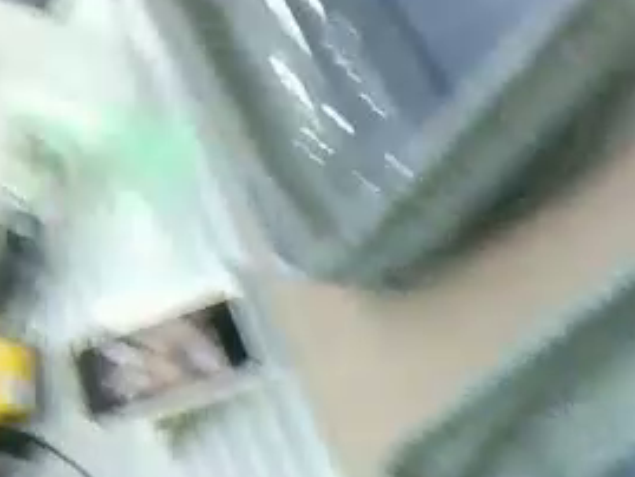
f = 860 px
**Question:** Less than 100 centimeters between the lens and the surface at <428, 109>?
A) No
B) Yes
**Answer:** B) Yes

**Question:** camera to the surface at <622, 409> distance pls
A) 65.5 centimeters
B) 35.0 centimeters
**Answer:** B) 35.0 centimeters

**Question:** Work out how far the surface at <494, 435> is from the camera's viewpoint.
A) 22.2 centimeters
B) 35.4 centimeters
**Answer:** B) 35.4 centimeters

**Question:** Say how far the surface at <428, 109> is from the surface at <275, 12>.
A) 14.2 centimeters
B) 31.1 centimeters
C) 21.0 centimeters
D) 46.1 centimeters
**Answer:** A) 14.2 centimeters

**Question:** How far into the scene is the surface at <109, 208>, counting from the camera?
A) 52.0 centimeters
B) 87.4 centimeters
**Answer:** B) 87.4 centimeters

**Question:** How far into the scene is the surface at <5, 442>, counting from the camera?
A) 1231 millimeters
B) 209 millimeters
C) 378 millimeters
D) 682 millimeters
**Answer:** D) 682 millimeters

